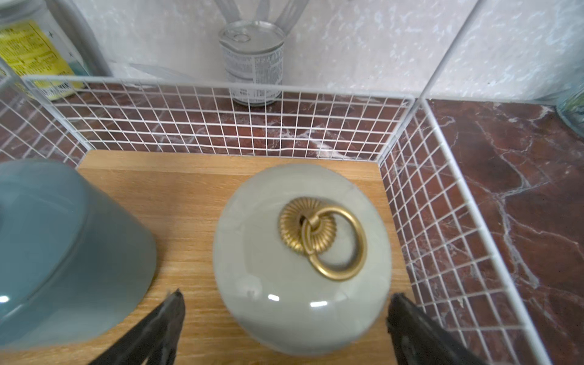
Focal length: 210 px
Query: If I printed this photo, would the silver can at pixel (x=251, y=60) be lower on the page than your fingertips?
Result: No
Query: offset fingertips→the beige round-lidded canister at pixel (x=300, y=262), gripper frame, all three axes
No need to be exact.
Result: Right 0cm, then up 3cm, then back 1cm
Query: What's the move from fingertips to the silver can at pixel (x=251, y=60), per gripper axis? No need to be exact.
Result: Left 4cm, then up 10cm, then forward 19cm
